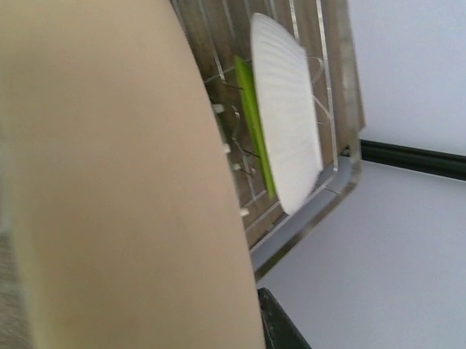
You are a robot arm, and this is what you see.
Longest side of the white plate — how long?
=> 17.3 cm, roughly.
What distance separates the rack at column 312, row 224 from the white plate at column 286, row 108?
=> About 18.1 cm apart.
